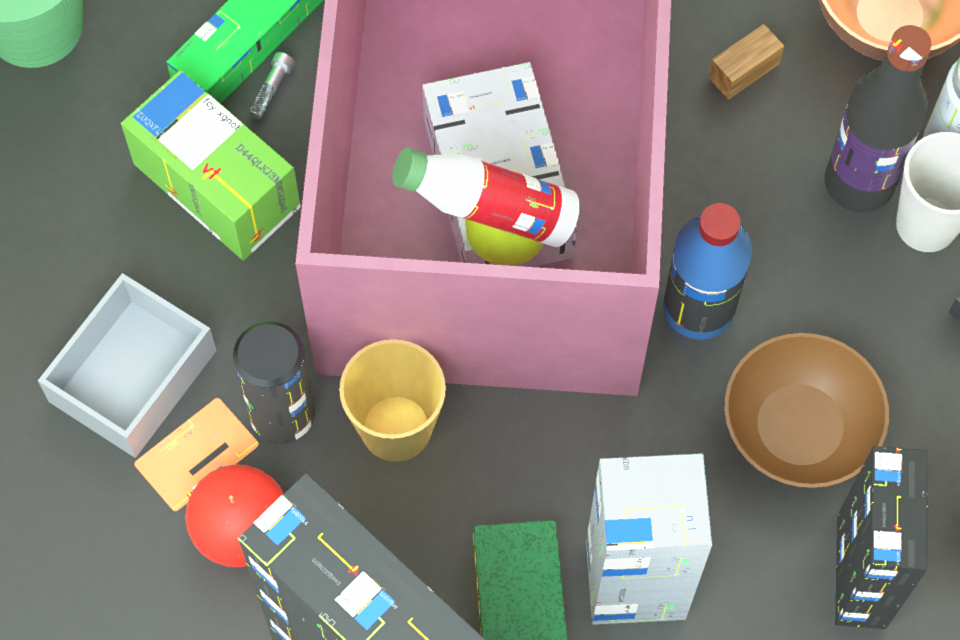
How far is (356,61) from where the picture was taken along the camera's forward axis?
183.2cm

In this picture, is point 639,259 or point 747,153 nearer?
point 639,259

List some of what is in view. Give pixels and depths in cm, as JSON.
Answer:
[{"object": "cup", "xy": [936, 187], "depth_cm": 179.9}]

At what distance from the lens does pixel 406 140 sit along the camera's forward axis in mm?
1836

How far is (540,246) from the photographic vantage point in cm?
168.8

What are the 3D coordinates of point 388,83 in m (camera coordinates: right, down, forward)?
(-0.078, -0.202, 1.857)

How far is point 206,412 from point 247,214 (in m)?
0.162

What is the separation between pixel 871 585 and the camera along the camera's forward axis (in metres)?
1.571

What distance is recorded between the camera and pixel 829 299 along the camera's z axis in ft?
5.854

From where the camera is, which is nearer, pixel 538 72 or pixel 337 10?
pixel 337 10

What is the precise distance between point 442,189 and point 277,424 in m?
0.240

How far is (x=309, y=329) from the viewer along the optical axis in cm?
166.9

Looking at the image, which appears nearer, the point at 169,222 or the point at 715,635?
the point at 715,635

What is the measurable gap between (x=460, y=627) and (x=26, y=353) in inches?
21.78

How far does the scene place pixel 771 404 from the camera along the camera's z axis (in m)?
1.745

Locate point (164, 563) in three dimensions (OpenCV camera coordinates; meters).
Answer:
(-0.246, 0.190, 1.697)

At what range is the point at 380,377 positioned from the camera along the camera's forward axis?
171.4 cm

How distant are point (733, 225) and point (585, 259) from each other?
0.195m
